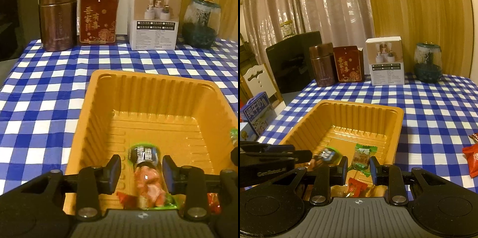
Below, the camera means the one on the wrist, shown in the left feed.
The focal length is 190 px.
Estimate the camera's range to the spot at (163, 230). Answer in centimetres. Roughly 5.1 cm
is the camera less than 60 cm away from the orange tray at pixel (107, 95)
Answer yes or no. Yes
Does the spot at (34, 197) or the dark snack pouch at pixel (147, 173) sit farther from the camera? The dark snack pouch at pixel (147, 173)
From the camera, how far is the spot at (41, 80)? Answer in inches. Roughly 15.2 in
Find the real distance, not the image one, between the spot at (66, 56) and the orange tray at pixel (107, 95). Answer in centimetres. Roughly 24.5 cm
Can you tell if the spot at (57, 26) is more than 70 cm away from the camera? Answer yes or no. No
